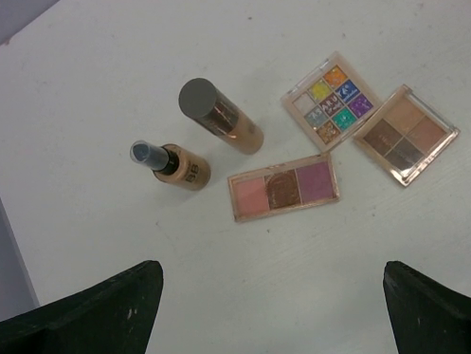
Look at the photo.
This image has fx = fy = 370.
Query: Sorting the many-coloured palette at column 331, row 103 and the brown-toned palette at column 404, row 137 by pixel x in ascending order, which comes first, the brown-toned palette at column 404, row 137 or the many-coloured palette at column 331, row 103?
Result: the many-coloured palette
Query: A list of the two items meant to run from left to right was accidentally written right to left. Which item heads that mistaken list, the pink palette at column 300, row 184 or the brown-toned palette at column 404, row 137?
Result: the brown-toned palette
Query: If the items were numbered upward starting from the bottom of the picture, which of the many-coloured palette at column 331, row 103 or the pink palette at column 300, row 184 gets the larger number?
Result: the many-coloured palette
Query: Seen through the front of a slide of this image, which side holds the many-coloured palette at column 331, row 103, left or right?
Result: right
